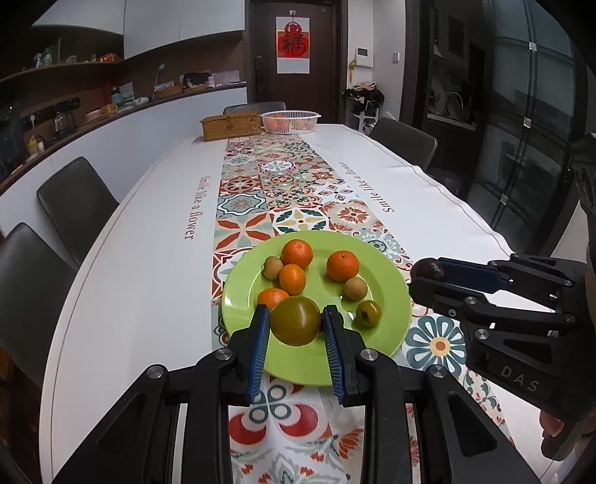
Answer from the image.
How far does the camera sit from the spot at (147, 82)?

141.5 centimeters

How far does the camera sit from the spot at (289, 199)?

46.7 centimeters

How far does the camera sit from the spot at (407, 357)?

21.0 centimeters

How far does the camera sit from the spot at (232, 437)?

14.9 centimeters

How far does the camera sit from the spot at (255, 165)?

62.6 centimeters

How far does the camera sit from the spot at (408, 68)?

135.7 centimeters

